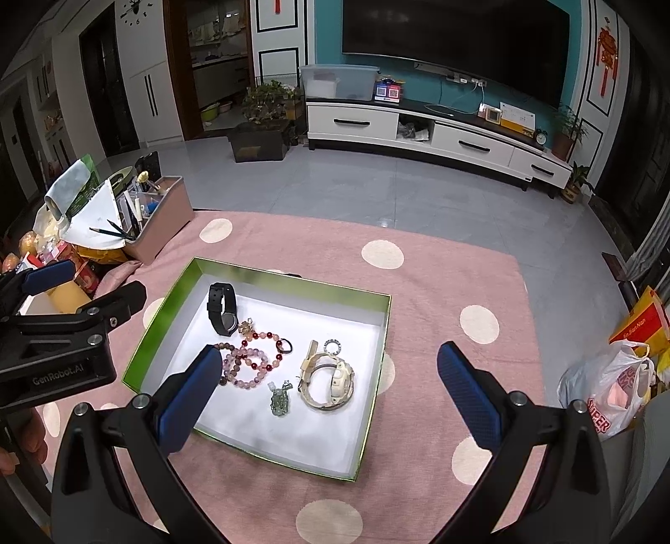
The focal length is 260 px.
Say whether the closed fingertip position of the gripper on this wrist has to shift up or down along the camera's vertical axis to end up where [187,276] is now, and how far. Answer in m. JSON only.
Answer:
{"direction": "up", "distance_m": 0.029}

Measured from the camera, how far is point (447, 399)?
10.79 inches

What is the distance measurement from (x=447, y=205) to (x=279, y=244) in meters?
1.176

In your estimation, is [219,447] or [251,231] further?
[251,231]

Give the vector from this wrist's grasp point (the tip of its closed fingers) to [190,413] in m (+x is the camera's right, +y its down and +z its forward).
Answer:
(-0.054, 0.016, -0.054)

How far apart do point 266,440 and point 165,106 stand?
2928 millimetres

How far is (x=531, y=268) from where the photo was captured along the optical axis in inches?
40.02

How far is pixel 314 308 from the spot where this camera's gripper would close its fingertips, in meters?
0.219

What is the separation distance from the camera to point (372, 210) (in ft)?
4.107

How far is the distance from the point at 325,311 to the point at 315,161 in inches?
58.35

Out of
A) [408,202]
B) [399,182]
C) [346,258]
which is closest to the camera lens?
[346,258]

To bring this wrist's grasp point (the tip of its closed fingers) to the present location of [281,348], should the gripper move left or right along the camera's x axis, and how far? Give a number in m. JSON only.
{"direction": "left", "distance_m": 0.066}

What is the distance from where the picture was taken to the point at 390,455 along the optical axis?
0.234 metres

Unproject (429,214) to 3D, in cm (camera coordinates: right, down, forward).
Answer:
(50.8, -29.9, 124.8)

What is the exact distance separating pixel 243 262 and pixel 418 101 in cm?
178.4

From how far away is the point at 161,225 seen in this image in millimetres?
429

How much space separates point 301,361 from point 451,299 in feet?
0.802

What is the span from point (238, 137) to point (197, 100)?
1.295 m

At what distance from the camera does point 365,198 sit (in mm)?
1316

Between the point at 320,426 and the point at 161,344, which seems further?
the point at 161,344

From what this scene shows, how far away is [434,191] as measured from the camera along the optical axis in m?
1.394

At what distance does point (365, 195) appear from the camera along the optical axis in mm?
1341

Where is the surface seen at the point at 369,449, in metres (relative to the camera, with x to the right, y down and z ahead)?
(0.043, 0.202, 0.241)

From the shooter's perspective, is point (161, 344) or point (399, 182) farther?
point (399, 182)

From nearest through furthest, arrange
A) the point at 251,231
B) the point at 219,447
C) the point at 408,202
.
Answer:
the point at 219,447 → the point at 251,231 → the point at 408,202

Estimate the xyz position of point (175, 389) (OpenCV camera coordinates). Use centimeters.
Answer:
(-5.5, 4.2, 7.2)

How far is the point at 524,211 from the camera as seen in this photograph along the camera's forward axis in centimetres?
133.3
